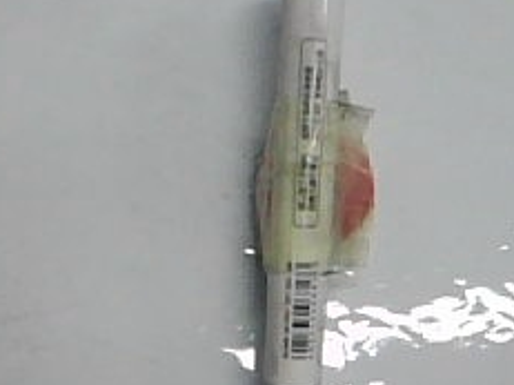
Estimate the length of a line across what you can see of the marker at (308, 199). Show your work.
True span ≈ 1.7 cm
Edge pixels: (264, 198), (333, 201)
Span in the image = √((333 − 264)² + (201 − 198)²) = 69 px
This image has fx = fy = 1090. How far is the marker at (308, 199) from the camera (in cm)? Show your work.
Distance = focal length × true span ÷ span in the image = 1090 × 1.7 ÷ 69 = 26.9 cm
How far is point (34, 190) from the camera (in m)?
0.277
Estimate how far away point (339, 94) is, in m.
0.273
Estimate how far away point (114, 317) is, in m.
0.281
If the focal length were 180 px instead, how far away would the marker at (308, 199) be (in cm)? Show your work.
Distance = focal length × true span ÷ span in the image = 180 × 1.7 ÷ 69 = 4.4 cm
